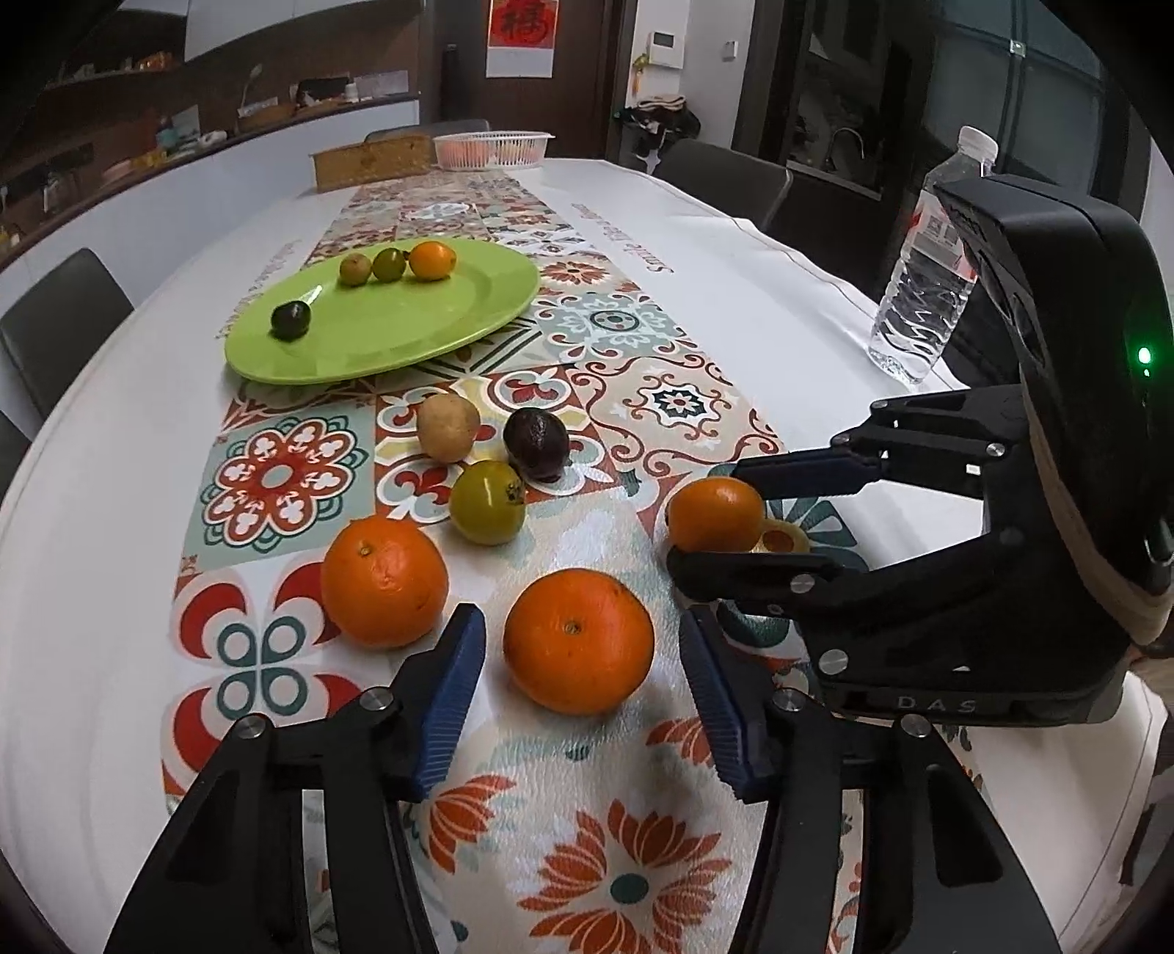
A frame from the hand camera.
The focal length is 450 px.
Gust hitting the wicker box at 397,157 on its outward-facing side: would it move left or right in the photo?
Right.
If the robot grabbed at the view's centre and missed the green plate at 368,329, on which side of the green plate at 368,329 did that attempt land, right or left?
Right.
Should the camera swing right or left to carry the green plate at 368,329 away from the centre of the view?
Right.
